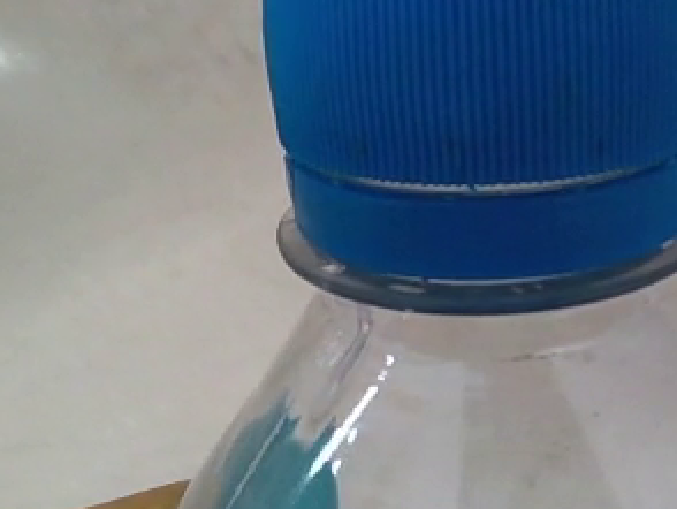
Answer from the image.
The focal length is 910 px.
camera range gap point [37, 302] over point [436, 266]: 11.0 inches
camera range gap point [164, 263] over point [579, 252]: 10.3 inches
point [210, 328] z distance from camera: 12.1 inches
